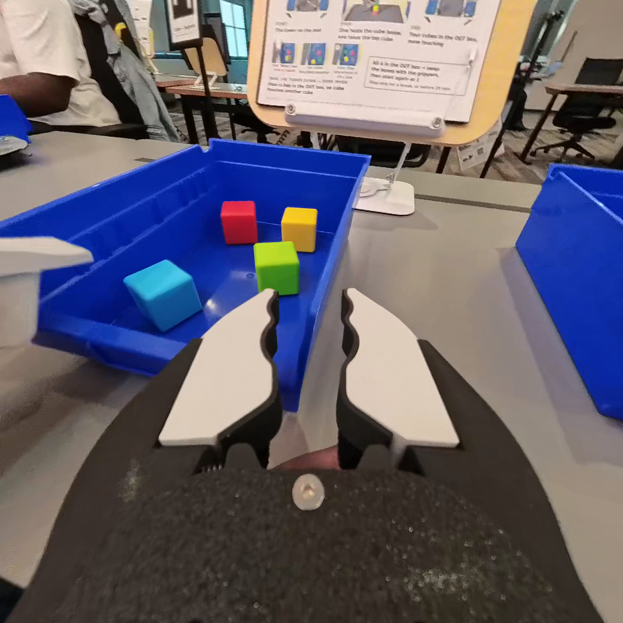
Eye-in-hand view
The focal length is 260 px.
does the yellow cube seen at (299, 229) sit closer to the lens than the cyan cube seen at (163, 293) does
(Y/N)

N.

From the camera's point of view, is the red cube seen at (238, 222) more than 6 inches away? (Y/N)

Y.

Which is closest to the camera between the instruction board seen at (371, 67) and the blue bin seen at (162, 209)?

Pretty sure it's the blue bin.

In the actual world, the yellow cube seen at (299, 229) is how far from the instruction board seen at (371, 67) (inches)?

approx 9.2 inches

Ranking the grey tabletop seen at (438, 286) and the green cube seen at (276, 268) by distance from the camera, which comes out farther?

Looks like the grey tabletop.

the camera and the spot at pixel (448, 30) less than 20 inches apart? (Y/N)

Y.

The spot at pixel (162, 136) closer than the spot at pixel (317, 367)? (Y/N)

N.

